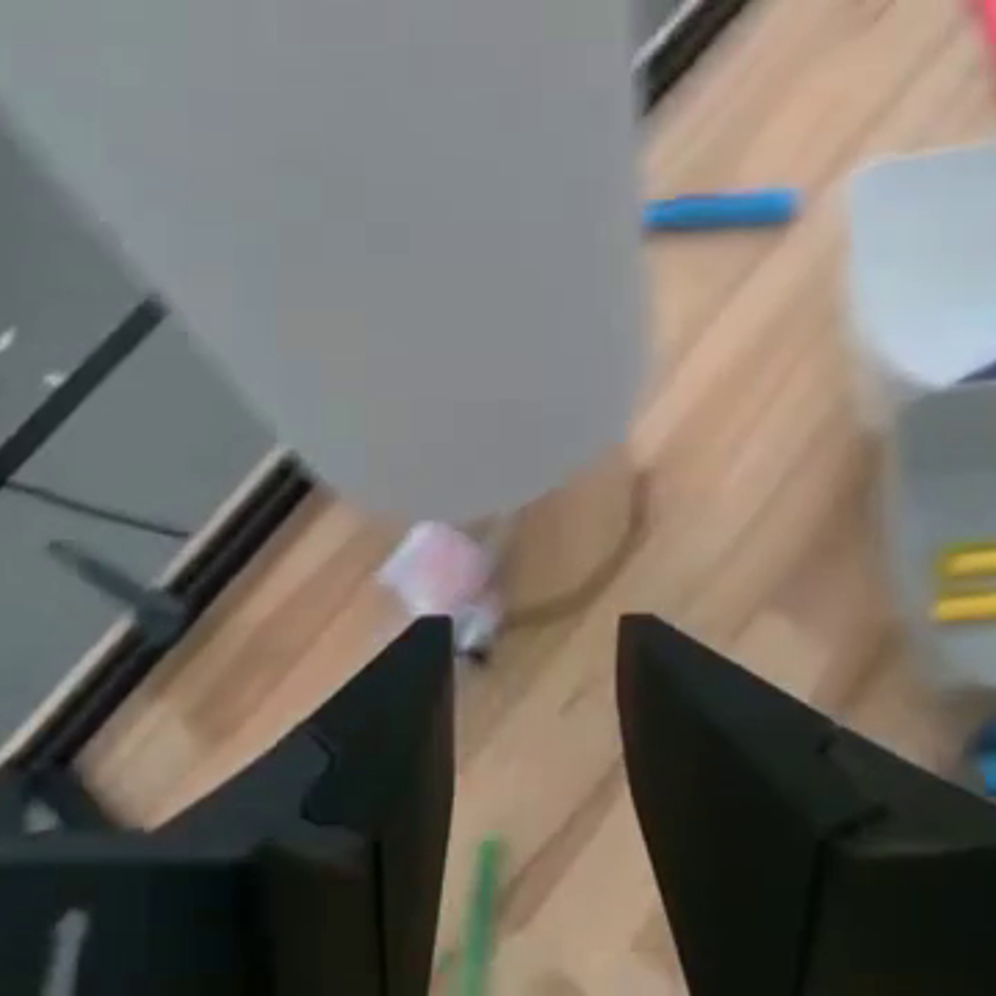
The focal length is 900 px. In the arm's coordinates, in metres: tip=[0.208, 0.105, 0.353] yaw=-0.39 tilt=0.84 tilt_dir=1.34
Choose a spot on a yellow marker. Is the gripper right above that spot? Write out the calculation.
Yellow marker: pixel (986, 607)
Going straight down, the gripper lands at: (617, 893)
Error right in the picture ~ 0.190 m
Error up in the picture ~ 0.125 m
Picture right, in the arm's axes = (cos(yaw), sin(yaw)) = (cos(-0.39), sin(-0.39)) = (0.925, -0.380)
Picture up, in the arm's axes = (-sin(yaw), cos(yaw)) = (0.380, 0.925)
Move = error right * picture right + error up * picture up = 0.190 * (0.925, -0.380) + 0.125 * (0.380, 0.925) = (0.223, 0.043) m
Target = tip + move = (0.208, 0.105) + (0.223, 0.043) = (0.431, 0.148) m
Distance to move = sqrt(0.223**2 + 0.043**2) = 0.227 m
Lined up (within 0.02 m)? 0.227 >= 0.02, so no
